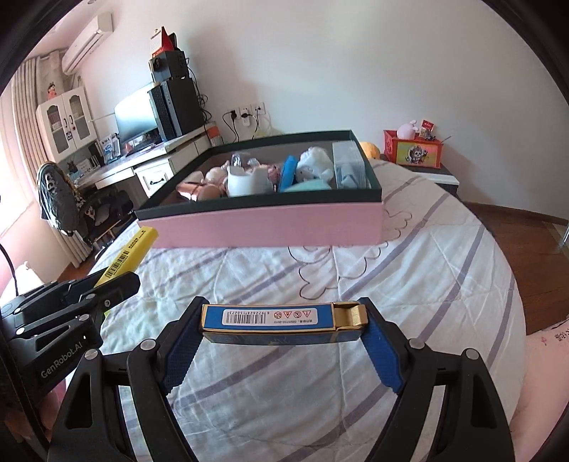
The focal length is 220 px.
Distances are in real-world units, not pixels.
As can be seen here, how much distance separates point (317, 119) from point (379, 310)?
1.323 m

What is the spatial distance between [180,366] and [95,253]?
2.343 meters

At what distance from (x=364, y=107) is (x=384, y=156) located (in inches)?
12.88

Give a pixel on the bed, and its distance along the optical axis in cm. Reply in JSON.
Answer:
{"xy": [409, 256], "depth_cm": 17.6}

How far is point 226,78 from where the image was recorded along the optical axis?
1082 mm

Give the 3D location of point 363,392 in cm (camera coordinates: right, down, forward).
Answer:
(5.0, 9.0, 10.3)

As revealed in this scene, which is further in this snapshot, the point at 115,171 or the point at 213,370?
the point at 115,171

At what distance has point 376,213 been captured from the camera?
17.7 cm

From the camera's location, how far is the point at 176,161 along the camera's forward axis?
1008 mm

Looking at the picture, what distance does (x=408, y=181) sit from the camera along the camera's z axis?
0.276 meters

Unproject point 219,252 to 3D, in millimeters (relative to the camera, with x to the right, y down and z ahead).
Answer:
(-65, 9, 231)

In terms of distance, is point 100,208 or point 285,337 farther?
point 100,208

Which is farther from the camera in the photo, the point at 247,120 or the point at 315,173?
the point at 247,120

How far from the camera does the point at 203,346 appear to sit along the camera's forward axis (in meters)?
0.147

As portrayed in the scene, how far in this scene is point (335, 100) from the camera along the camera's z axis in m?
1.072

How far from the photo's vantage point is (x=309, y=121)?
1.195m

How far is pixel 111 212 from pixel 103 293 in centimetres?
179.5

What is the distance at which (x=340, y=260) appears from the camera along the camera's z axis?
0.629 feet
